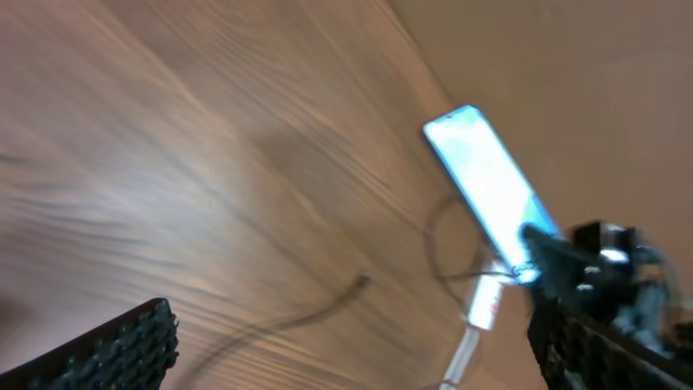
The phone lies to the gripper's right.
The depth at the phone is 301 millimeters.
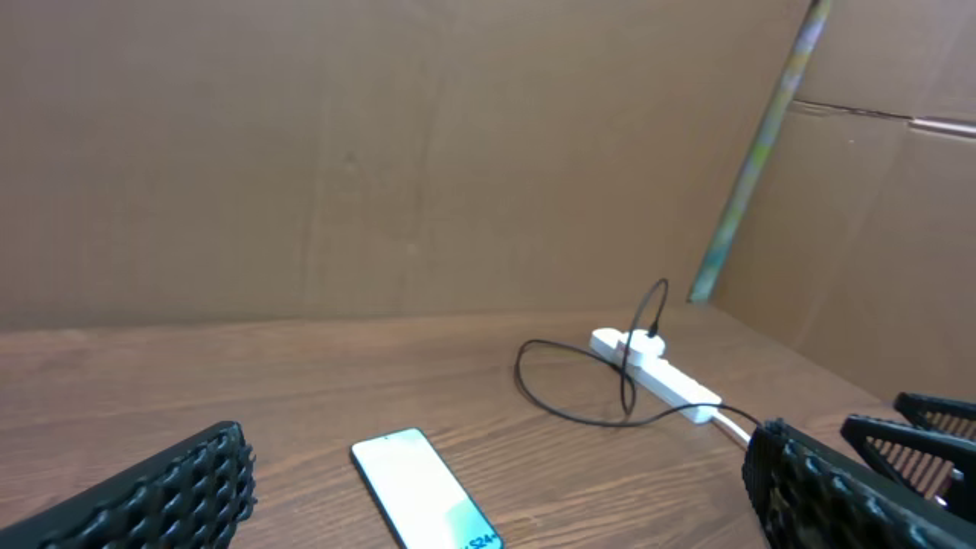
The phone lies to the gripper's left.
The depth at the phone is 410 millimeters.
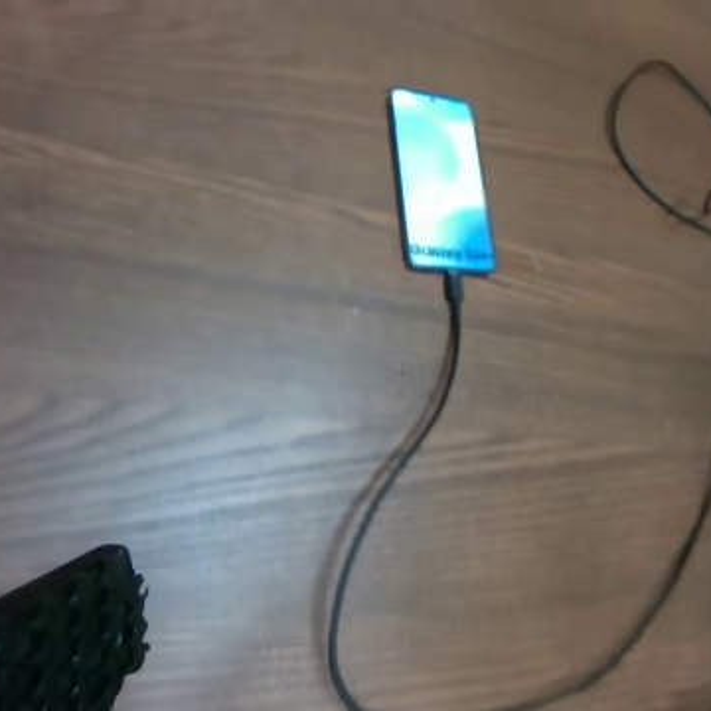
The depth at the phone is 494 millimeters.
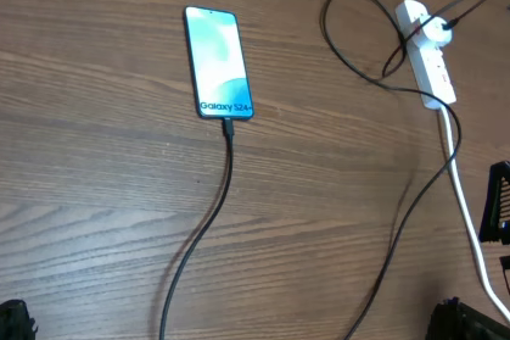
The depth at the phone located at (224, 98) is 491 millimeters.
